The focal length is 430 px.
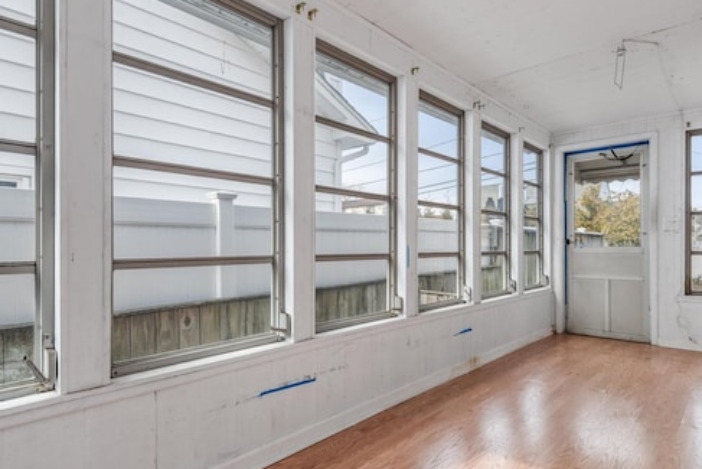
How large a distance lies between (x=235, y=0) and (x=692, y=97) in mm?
4756

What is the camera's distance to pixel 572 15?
2.96 metres

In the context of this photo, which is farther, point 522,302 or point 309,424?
point 522,302

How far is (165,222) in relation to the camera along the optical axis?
83.5 inches

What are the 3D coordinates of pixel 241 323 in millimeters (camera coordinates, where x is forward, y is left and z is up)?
(2409, 607, -497)

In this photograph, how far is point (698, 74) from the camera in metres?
3.94

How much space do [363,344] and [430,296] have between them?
1.02 metres

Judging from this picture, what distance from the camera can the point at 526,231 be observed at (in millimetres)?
5473

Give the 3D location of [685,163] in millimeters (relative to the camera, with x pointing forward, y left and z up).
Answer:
(5020, -3895, 820)

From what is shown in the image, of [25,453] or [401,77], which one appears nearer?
[25,453]

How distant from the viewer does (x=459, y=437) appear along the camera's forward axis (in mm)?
2683

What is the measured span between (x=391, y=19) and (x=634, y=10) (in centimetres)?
161

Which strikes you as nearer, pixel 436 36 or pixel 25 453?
pixel 25 453

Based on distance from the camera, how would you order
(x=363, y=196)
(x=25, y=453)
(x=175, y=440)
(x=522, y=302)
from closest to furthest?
1. (x=25, y=453)
2. (x=175, y=440)
3. (x=363, y=196)
4. (x=522, y=302)

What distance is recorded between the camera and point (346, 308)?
3056 mm

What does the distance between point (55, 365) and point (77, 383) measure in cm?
10

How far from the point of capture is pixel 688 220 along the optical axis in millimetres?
4992

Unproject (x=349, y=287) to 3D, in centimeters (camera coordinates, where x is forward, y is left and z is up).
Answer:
(309, 1, -38)

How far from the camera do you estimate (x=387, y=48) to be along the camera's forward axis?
3.26m

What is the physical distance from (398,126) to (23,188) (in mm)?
2468

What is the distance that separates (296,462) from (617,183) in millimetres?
5292

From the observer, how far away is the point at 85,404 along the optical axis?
1.71 m

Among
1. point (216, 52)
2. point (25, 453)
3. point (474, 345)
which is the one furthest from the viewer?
point (474, 345)
